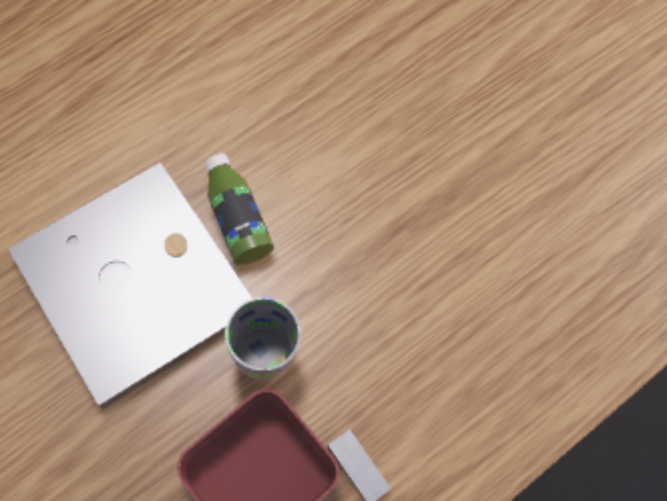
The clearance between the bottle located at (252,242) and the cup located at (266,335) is 7.6 cm.
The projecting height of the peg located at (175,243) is 0.9 cm.
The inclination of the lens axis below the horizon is 69 deg.
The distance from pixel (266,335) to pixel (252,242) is 10.9 cm.
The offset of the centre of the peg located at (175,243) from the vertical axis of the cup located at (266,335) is 15.9 cm.
